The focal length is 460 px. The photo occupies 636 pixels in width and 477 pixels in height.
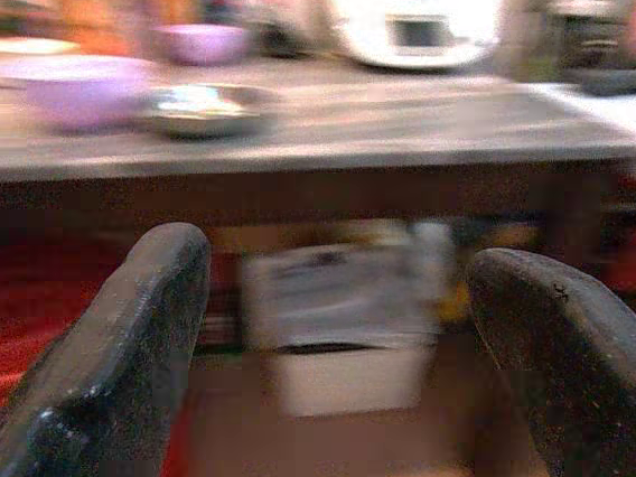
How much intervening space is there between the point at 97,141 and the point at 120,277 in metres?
0.455

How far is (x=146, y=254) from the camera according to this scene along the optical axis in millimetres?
82

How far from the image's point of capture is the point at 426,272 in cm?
101.3

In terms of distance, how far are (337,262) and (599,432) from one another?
0.980 m

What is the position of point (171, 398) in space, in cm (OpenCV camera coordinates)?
(-2.5, 2.8, 7.9)

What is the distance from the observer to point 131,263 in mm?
79

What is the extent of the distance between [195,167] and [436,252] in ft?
2.342

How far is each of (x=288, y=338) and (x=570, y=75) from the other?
2.200 ft

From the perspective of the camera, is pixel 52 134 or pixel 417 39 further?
pixel 417 39

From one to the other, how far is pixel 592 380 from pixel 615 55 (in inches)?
37.32

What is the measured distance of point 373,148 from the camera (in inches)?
17.92

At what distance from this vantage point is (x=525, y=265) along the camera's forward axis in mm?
86

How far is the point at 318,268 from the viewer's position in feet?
3.356

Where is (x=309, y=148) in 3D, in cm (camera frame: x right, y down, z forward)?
(-0.8, -9.0, 45.5)

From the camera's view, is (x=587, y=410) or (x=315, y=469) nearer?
(x=587, y=410)

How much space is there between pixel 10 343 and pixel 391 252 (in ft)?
2.495

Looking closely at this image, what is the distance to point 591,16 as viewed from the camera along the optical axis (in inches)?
32.62

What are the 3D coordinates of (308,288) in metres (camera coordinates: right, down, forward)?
(-0.020, 0.106, 0.970)

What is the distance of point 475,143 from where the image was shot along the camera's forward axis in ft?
1.544

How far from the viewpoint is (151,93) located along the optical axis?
1.715 ft

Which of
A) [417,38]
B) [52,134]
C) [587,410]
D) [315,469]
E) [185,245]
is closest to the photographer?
[587,410]

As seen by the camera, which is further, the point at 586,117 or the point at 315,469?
the point at 315,469

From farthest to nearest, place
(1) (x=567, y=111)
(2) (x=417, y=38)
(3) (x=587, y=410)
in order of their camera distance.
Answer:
(2) (x=417, y=38) > (1) (x=567, y=111) > (3) (x=587, y=410)
